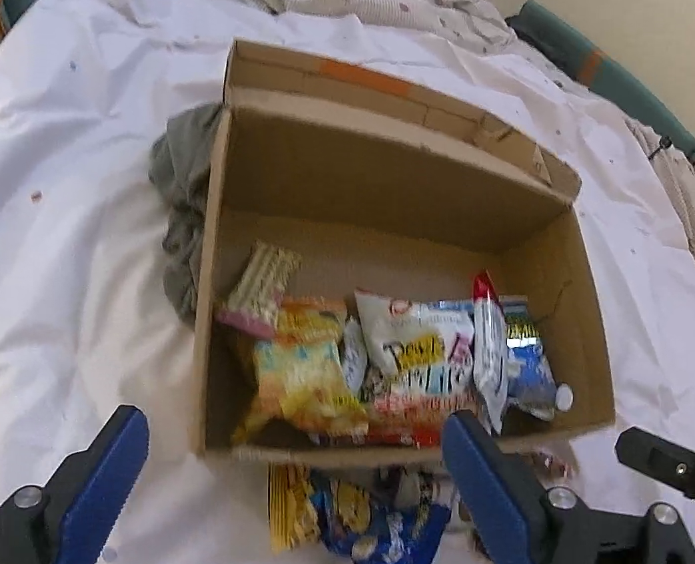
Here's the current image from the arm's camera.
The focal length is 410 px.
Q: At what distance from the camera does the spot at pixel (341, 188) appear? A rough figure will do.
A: Roughly 28 cm.
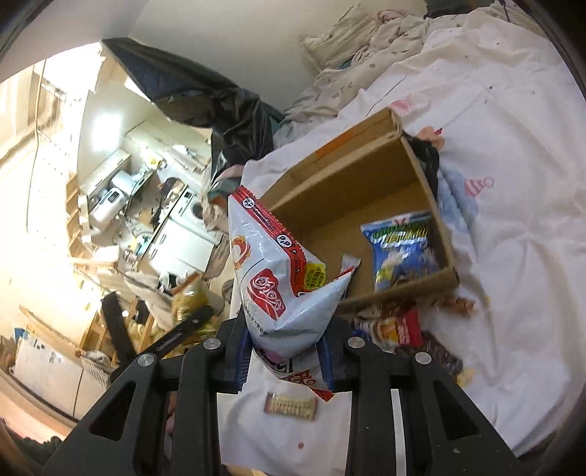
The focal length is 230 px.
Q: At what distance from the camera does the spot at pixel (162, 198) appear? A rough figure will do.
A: Roughly 291 cm.
